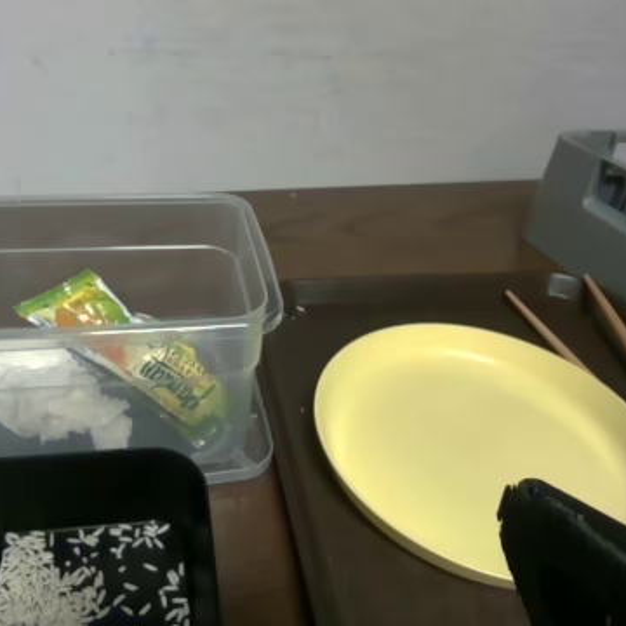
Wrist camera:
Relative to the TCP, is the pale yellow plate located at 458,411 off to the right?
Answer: yes
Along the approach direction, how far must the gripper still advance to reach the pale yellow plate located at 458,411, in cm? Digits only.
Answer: 20.7
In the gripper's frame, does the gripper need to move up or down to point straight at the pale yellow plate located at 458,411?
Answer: down
